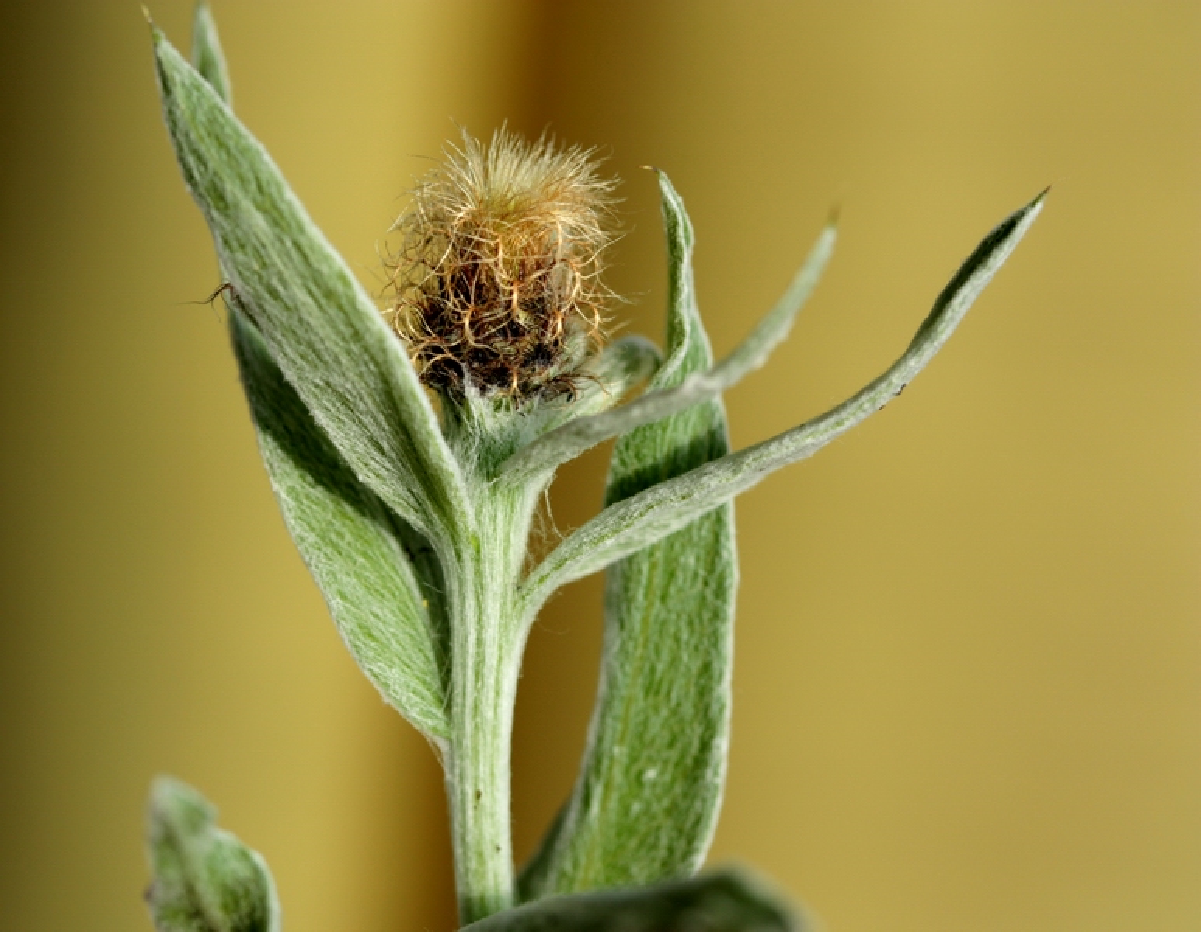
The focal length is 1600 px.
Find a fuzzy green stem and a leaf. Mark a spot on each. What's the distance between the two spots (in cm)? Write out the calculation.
Fuzzy green stem: pixel (485, 701), depth ≈ 9.8 cm
Leaf: pixel (659, 653), depth ≈ 10.9 cm
Offset across the image ≈ 1.1 cm
Depth offset = 10.9 − 9.8 = 1.1 cm
Distance = √(offset across the image² + depth offset²) = √(1.1² + 1.1²) = 1.6 cm
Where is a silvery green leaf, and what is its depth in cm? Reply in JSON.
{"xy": [341, 518], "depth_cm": 10.1}
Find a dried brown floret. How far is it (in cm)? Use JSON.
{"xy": [502, 267], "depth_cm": 10.2}
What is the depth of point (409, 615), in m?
0.101
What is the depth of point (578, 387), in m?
0.104
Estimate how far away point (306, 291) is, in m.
0.087
